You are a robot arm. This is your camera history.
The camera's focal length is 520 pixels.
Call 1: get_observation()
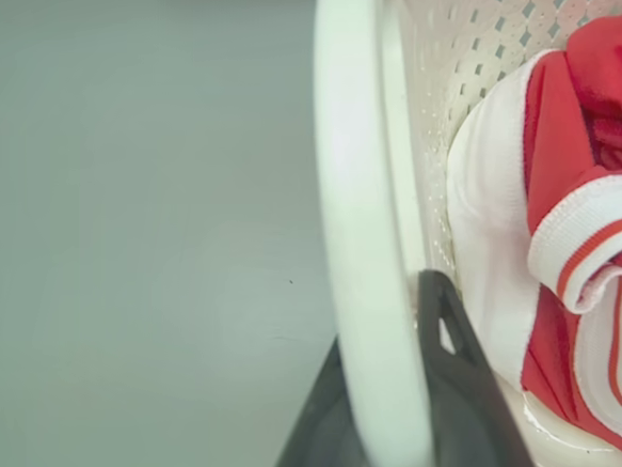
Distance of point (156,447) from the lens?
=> 353mm
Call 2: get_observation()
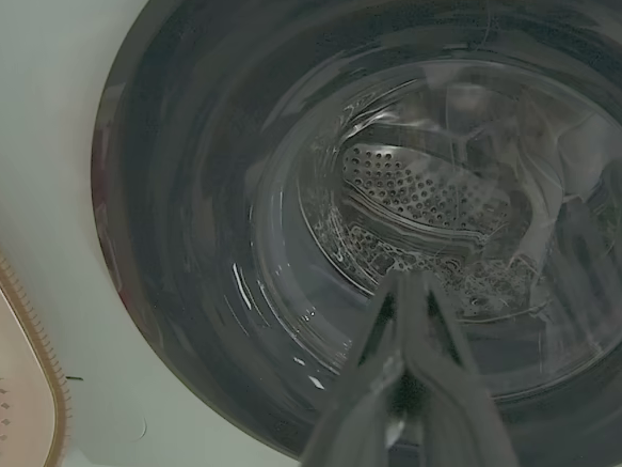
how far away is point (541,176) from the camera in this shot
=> 342mm
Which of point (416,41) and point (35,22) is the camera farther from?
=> Point (35,22)
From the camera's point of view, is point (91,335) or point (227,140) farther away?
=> Point (91,335)
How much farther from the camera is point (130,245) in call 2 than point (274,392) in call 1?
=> 93mm
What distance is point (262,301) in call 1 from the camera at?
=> 300mm
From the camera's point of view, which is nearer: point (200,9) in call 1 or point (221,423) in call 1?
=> Point (221,423) in call 1
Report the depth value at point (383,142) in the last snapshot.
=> 369mm
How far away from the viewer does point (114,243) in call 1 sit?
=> 375mm
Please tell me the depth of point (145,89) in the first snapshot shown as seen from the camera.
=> 382mm
